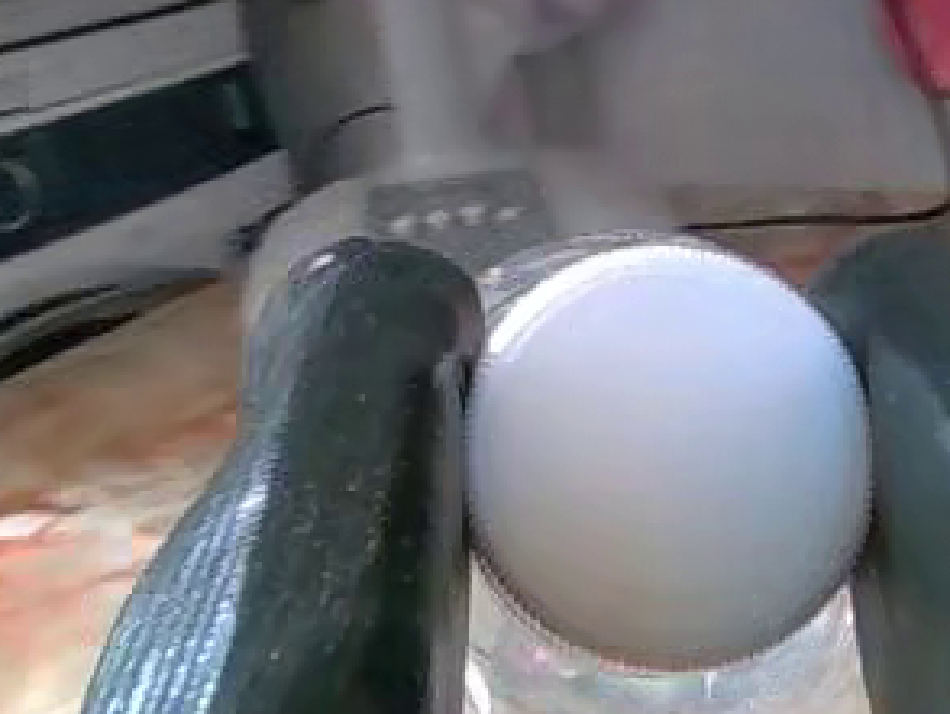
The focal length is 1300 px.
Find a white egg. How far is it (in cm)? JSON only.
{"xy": [664, 408], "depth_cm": 8.6}
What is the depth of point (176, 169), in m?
1.002
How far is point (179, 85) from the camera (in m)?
1.031
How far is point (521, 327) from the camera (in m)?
0.090
